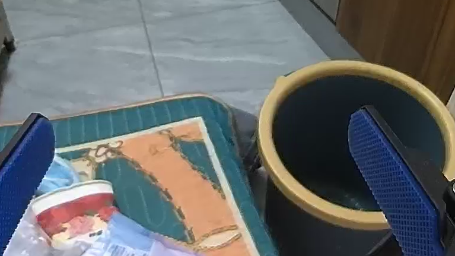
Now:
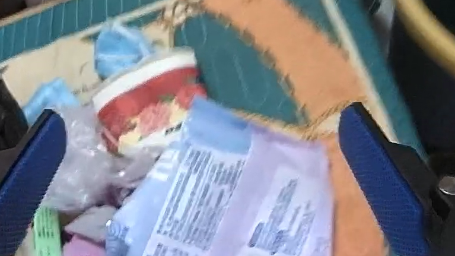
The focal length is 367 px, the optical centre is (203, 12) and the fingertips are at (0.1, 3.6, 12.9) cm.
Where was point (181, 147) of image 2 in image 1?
[105, 241]
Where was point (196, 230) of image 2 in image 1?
out of view
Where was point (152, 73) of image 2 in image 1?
[80, 194]
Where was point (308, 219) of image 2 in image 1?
out of view
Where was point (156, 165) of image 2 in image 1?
[88, 250]
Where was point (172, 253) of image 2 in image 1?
out of view
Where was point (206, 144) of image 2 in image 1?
[121, 242]
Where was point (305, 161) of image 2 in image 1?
out of view
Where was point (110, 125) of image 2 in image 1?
[45, 226]
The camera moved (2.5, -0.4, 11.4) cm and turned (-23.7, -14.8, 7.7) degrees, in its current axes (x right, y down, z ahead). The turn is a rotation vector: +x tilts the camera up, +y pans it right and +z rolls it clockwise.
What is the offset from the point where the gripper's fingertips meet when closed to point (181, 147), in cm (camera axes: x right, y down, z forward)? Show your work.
In image 1: (105, 241)
Lens distortion: too large to triangulate
Estimated depth ≈ 19.6 cm
Right of the camera ≈ -1.2 cm
Down from the camera ≈ 7.5 cm
From the fingertips = (right, down, depth) - fingertips = (-1.2, 7.5, 19.6) - (0.1, 3.6, 12.9) = (-1.3, 3.9, 6.7) cm
Would the fingertips close on that exact spot? no
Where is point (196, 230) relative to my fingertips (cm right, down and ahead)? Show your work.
In image 1: out of view, so can't triangulate
Estimated depth ≈ 16.5 cm
Right of the camera ≈ -0.4 cm
Down from the camera ≈ 11.2 cm
From the fingertips = (right, down, depth) - fingertips = (-0.4, 11.2, 16.5) - (0.1, 3.6, 12.9) = (-0.5, 7.6, 3.6) cm
Would the fingertips close on that exact spot? no
